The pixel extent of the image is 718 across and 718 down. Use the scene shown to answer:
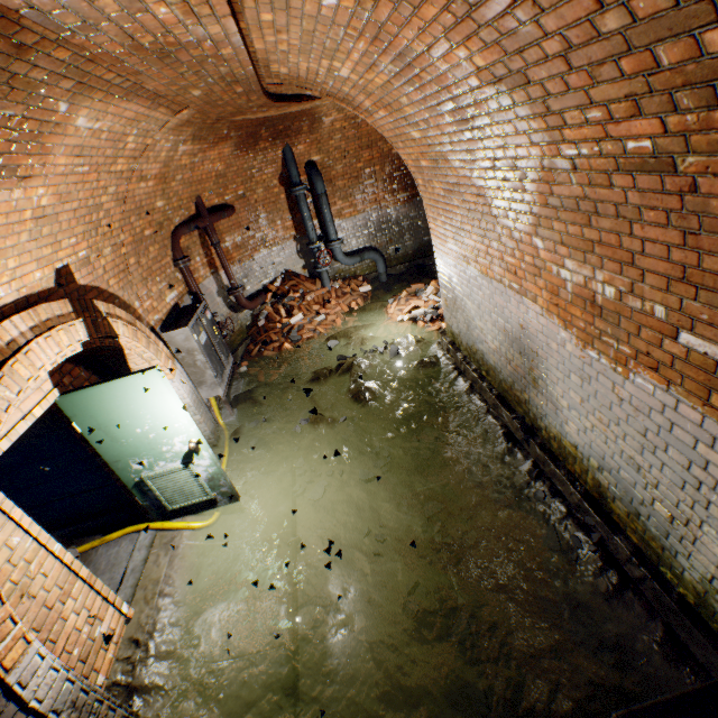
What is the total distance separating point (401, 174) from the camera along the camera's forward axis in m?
9.41

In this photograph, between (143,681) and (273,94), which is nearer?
(143,681)

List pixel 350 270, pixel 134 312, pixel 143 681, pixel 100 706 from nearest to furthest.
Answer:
pixel 100 706
pixel 143 681
pixel 134 312
pixel 350 270

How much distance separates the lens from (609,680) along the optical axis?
8.70 ft

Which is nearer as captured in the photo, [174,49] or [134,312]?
[174,49]

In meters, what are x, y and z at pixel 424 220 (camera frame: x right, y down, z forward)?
(1.86, -3.92, 10.16)

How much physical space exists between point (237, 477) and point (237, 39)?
4979mm

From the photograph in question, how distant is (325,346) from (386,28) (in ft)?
20.1

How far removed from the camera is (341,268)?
33.7 feet

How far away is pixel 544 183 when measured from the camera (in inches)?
96.2

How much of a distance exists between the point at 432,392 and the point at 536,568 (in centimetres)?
298

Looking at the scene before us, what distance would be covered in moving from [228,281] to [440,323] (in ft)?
15.8

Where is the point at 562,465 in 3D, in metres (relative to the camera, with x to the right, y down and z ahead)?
(2.11, 1.10, 3.71)

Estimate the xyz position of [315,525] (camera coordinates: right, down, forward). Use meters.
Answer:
(-0.56, 2.15, 4.64)

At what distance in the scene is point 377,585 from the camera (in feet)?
12.6

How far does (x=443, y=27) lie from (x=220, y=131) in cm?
550

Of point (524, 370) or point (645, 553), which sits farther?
point (524, 370)

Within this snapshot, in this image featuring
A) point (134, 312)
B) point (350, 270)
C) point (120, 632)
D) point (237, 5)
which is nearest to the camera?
point (237, 5)

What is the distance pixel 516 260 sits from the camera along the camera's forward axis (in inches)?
133

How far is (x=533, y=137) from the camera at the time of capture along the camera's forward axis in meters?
2.20

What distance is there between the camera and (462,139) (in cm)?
303

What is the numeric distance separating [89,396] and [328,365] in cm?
433

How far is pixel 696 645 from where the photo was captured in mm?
2457
